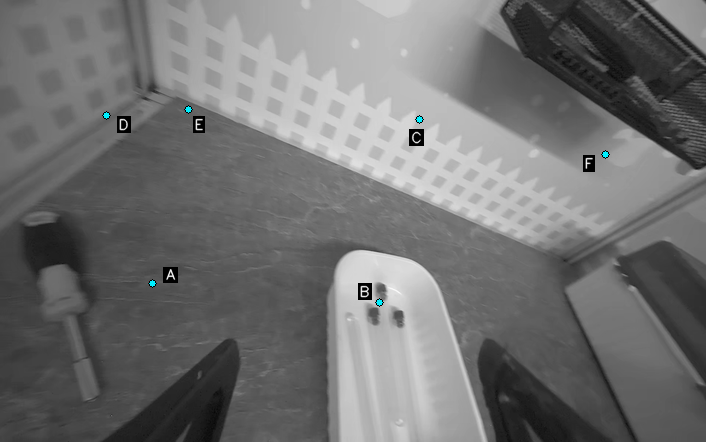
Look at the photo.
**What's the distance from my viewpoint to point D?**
40.5 centimeters

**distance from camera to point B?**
37.2 centimeters

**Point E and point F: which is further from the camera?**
Point F

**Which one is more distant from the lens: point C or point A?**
Point C

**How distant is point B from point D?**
52.6 centimeters

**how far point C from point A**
51.2 centimeters

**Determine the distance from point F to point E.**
89.2 centimeters

